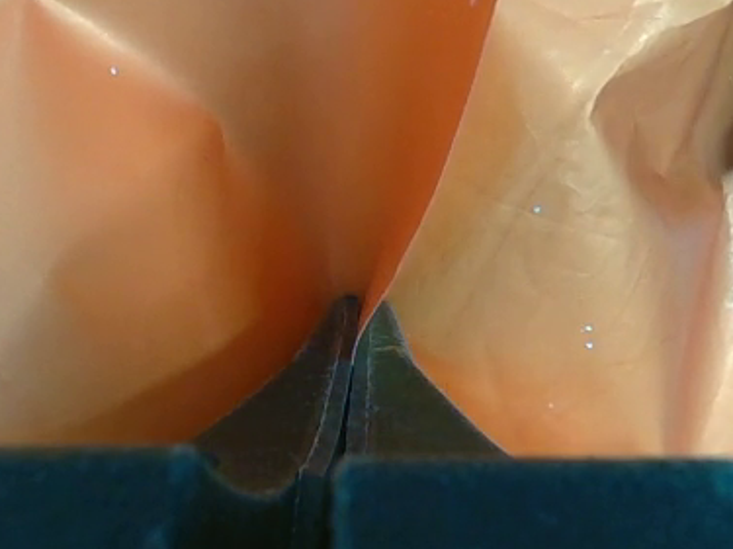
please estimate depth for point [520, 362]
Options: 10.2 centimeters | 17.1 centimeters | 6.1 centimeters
17.1 centimeters
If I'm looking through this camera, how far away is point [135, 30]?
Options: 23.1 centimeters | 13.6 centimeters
13.6 centimeters
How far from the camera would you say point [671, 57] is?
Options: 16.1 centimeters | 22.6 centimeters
16.1 centimeters
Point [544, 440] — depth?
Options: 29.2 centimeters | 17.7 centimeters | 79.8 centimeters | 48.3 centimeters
17.7 centimeters
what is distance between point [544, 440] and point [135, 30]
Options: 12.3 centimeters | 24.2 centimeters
12.3 centimeters
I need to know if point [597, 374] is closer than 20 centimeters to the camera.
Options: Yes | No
Yes
